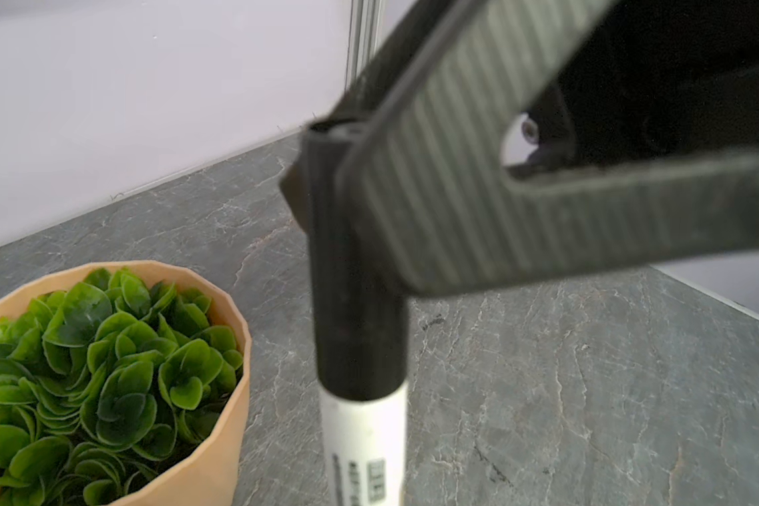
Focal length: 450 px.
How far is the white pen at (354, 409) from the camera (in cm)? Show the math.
True size ≈ 1.3 cm
Endpoints: (321, 412), (406, 406)
Size in the image = √((406 − 321)² + (412 − 406)²) = 85 px
Depth = focal length × true size ÷ size in the image = 450 × 1.3 ÷ 85 = 6.9 cm
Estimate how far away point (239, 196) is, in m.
0.528
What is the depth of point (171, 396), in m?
0.212
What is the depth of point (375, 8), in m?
0.683
